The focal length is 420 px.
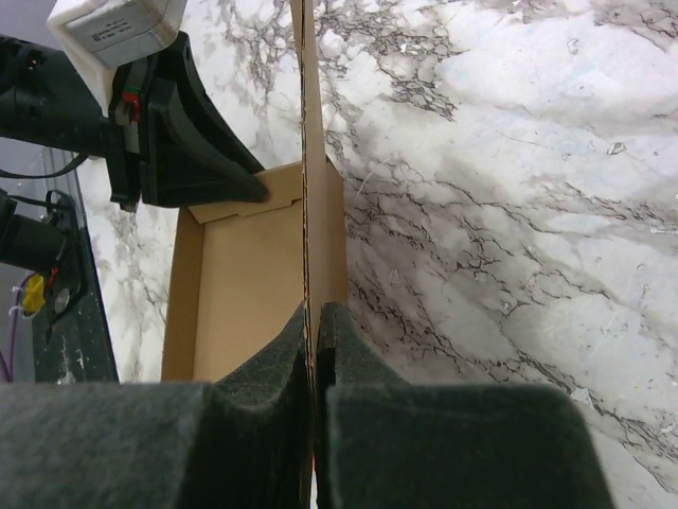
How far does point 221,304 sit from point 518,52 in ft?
0.919

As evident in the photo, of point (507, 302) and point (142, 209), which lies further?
point (142, 209)

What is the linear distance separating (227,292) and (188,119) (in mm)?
138

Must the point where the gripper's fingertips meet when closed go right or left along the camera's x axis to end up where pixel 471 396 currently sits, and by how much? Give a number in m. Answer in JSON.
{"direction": "right", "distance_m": 0.017}

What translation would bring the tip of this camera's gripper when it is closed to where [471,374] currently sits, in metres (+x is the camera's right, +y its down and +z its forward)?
(0.079, 0.047, 0.081)

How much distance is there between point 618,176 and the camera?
0.726ft

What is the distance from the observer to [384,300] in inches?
10.79

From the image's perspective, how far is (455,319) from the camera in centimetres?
24.5

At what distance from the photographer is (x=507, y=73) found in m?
0.277

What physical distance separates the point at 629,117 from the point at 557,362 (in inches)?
5.53

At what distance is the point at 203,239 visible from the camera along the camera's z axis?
0.356m

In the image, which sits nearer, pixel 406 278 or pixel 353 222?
pixel 406 278

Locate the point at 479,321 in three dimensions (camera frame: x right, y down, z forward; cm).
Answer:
(7.9, 3.7, 23.7)

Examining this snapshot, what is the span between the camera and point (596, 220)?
0.220 meters

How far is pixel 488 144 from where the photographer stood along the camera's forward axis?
26.8 cm

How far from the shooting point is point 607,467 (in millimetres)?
186

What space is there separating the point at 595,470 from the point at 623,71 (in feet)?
0.914

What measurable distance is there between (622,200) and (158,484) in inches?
9.87

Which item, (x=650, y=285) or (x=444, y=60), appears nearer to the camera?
(x=650, y=285)

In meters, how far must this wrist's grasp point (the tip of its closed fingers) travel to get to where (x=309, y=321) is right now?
0.036

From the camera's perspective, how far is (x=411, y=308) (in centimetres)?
26.2

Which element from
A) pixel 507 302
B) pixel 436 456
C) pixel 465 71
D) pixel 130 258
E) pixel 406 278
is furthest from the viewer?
pixel 130 258

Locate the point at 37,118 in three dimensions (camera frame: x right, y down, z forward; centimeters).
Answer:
(-16.9, -7.7, 22.9)

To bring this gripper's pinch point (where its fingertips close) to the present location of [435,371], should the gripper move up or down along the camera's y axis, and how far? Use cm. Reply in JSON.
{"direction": "down", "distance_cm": 4.8}

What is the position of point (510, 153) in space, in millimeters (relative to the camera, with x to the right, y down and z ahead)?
(105, -64, 259)

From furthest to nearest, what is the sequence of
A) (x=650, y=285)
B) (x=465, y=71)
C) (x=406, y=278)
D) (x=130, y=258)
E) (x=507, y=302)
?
1. (x=130, y=258)
2. (x=465, y=71)
3. (x=406, y=278)
4. (x=507, y=302)
5. (x=650, y=285)

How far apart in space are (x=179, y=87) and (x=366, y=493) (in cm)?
27.2
